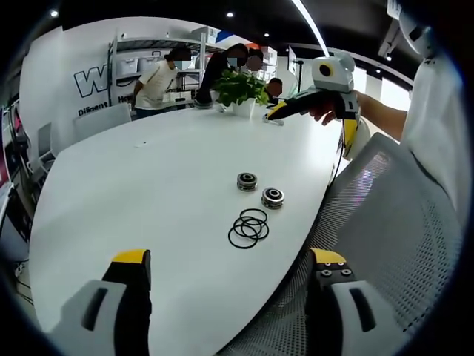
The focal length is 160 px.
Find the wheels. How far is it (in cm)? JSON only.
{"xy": [247, 182], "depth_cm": 30.7}
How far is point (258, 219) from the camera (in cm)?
25.0
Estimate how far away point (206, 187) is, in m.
0.315
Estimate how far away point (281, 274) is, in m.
0.172
